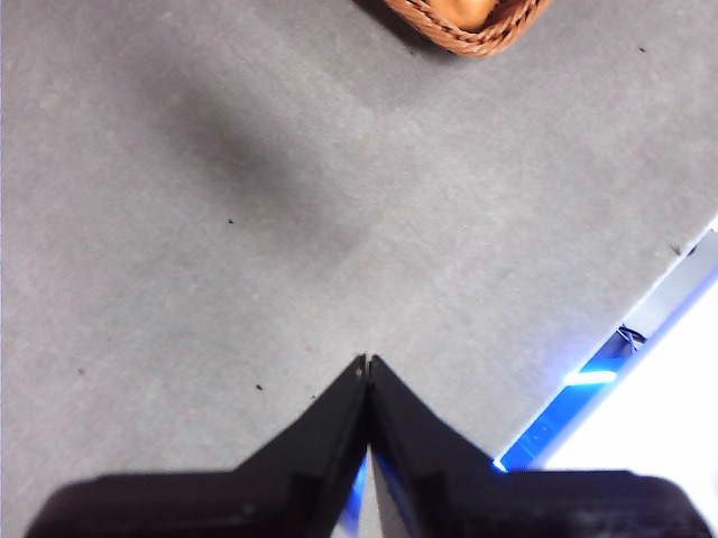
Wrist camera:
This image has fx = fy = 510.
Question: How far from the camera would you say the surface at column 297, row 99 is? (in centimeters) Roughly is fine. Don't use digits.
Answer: Forty centimetres

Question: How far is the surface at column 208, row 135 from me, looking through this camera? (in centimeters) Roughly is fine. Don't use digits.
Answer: Thirty-nine centimetres

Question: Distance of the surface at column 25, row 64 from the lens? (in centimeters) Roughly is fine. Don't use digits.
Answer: Forty centimetres

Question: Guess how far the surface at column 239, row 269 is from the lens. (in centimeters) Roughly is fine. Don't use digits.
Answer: Thirty-seven centimetres

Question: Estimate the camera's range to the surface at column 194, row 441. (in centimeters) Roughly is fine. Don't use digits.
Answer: Thirty-six centimetres

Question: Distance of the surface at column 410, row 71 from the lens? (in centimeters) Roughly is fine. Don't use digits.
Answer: Forty centimetres

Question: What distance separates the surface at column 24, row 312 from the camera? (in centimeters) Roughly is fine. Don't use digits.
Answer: Thirty-seven centimetres

